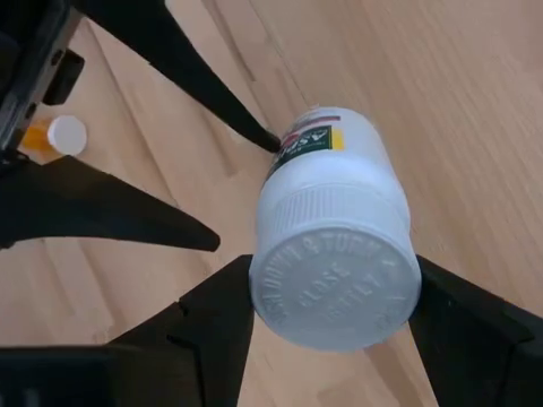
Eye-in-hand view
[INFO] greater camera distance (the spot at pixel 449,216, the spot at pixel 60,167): the spot at pixel 449,216
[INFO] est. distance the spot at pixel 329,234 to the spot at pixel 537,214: 17.1 cm
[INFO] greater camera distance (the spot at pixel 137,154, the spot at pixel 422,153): the spot at pixel 137,154
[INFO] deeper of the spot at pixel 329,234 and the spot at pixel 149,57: the spot at pixel 149,57
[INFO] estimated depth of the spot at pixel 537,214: 19.0 cm
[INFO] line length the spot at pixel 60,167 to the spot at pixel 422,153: 18.1 cm
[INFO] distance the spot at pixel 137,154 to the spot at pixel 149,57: 35.1 cm
